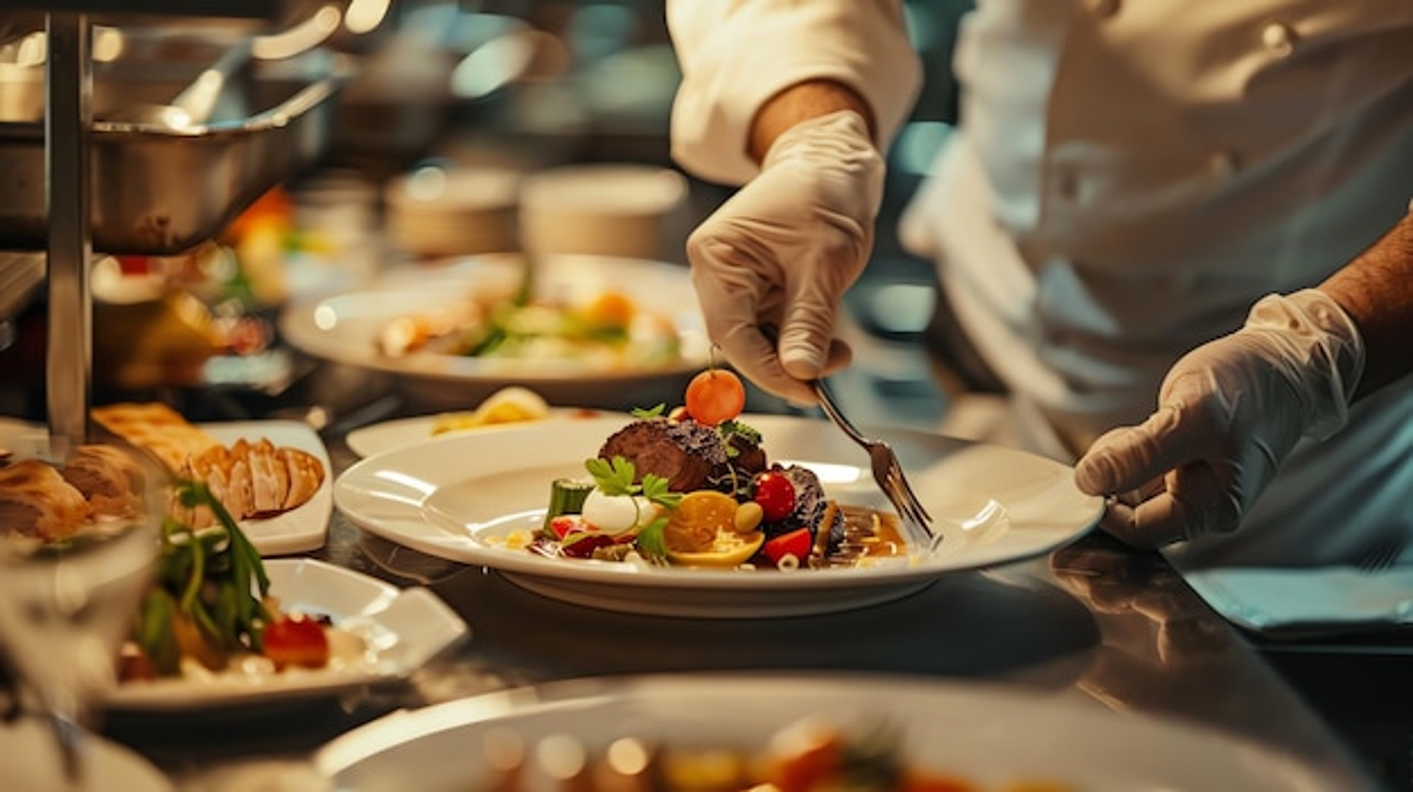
What is the real-world size of the white ceramic plate at (x=531, y=456) at its longest, in millimeters? Tell me briefly.
Best guess, 298mm.
Not the pixel distance, the real one: how far is the white ceramic plate at (x=531, y=456) from the green herb sprig at (x=204, y=585), in millimeters? Tell me briefly.
About 261mm apart.
Is the green herb sprig at (x=204, y=585) farther from the camera than the white latex glove at (x=791, y=253), or is it the other way around? Tell me briefly.
The white latex glove, I'd say.
